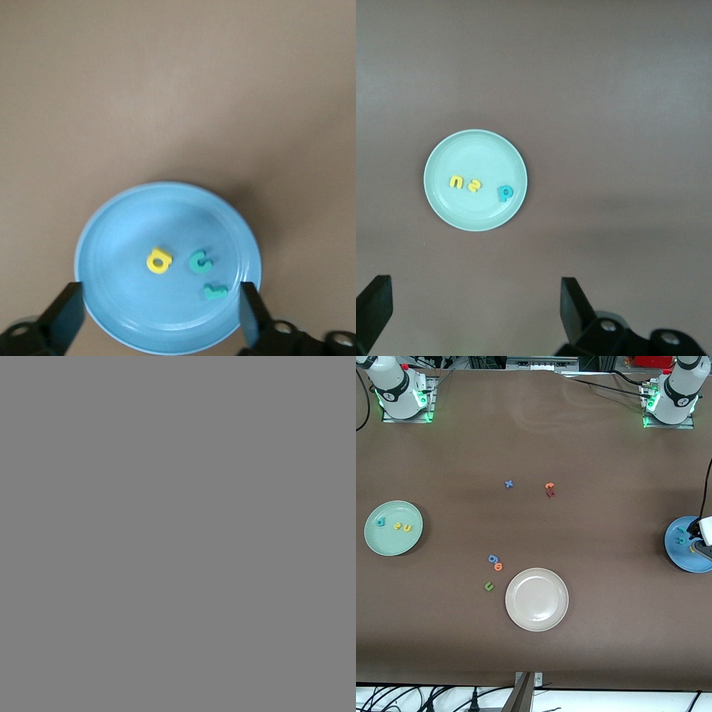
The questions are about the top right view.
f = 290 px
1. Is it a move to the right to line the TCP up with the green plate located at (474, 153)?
No
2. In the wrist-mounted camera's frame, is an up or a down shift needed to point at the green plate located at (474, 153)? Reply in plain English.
Aiming the end effector at the green plate located at (474, 153) requires, in the camera image, a move up.
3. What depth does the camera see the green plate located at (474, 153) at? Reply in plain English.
The camera is separated from the green plate located at (474, 153) by 561 mm.
